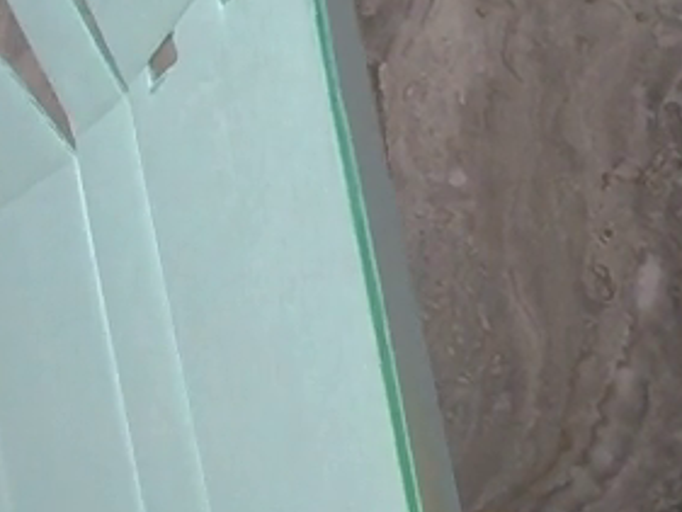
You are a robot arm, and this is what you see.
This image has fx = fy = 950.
the spot at pixel column 620, row 265 depth (from camera) - 0.483 meters
camera-to-card at column 239, row 258 distance - 0.161 meters
distance the card at column 239, row 258 to the spot at pixel column 149, row 396 - 0.060 meters
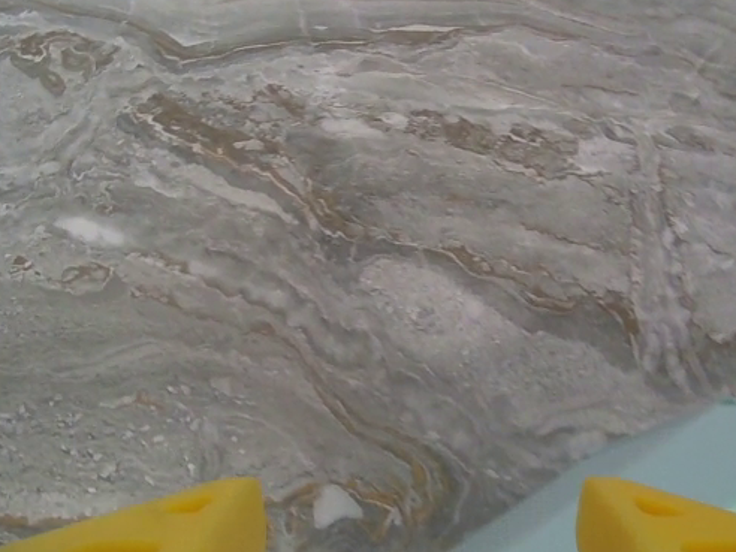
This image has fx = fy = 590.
the spot at pixel column 153, row 268 depth (from camera) - 0.299 meters
camera-to-spot at pixel column 440, row 273 distance - 0.328 meters
distance the spot at pixel column 24, row 42 to the spot at pixel column 724, row 216 - 0.458 meters
